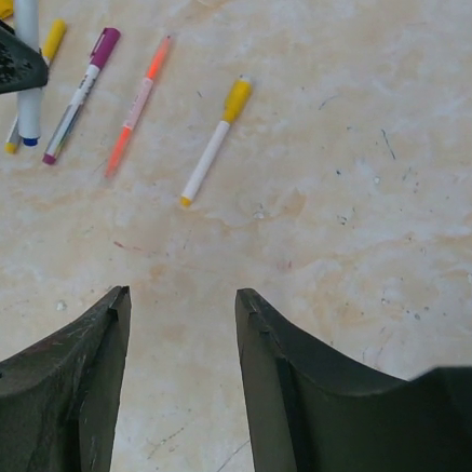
In this image, how far are the gripper's fingertips from the orange-red pen at (x=147, y=83), in inches? Roughly is fine. Spell it out. Answer: ten inches
What distance along the pointing axis separates the jaws from the yellow-capped pen at (x=241, y=91), in inches? Roughly is fine. Spell it out. Answer: nine inches
